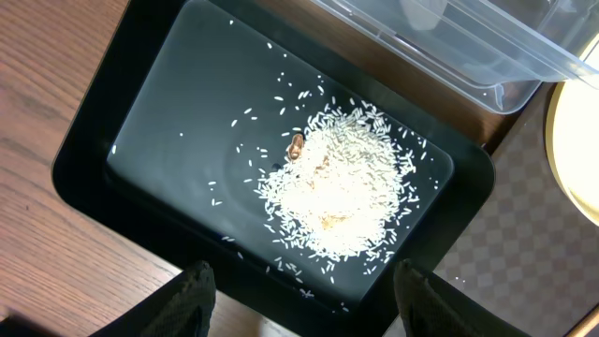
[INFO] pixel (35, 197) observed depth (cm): 25.9
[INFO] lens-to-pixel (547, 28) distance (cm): 22.2
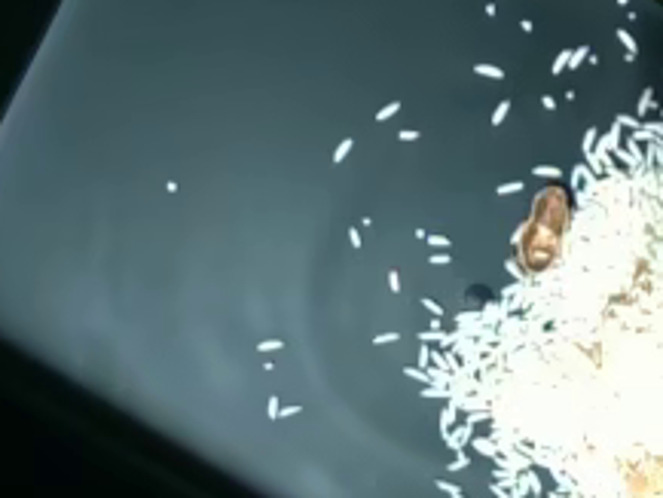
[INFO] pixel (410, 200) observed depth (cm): 24.6
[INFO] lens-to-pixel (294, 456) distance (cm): 26.1
